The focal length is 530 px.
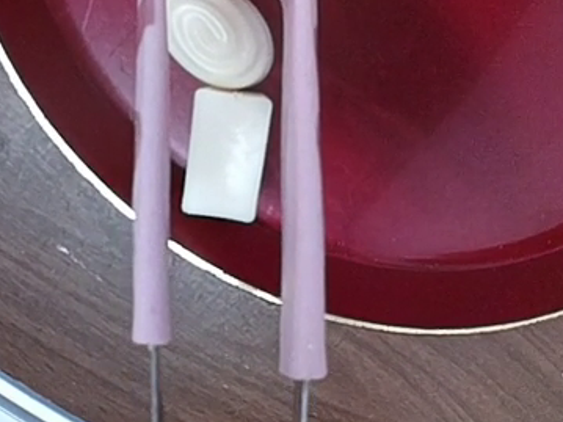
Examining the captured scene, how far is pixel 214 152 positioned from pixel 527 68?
0.339 feet

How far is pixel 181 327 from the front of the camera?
0.19 metres

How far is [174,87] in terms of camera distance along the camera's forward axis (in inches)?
5.95

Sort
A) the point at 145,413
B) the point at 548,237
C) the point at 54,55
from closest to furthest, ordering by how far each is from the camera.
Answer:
the point at 54,55, the point at 548,237, the point at 145,413

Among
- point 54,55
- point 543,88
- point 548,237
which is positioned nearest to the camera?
point 54,55

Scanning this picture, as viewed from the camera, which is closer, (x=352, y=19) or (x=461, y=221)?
(x=352, y=19)

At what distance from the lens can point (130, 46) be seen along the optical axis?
0.15 metres

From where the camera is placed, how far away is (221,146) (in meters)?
0.14

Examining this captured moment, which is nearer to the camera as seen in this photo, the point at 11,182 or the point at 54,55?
the point at 54,55

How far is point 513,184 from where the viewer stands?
0.560ft

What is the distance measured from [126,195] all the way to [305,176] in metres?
0.07

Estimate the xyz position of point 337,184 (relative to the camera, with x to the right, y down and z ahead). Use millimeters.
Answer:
(18, -8, 167)

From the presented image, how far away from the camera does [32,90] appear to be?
128 millimetres

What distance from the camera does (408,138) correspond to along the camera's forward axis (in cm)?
16.3

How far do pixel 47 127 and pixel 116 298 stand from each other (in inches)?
3.00

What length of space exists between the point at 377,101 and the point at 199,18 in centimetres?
5.9

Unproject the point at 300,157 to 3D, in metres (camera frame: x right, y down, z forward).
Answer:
(0.003, -0.009, 0.089)

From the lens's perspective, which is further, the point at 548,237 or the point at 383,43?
the point at 548,237

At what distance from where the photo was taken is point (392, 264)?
17.8 centimetres

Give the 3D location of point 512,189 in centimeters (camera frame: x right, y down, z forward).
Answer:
(7.9, -0.7, 17.1)

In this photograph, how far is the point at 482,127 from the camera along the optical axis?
0.534 ft

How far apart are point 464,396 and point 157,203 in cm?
17.7

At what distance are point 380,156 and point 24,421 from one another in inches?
7.49
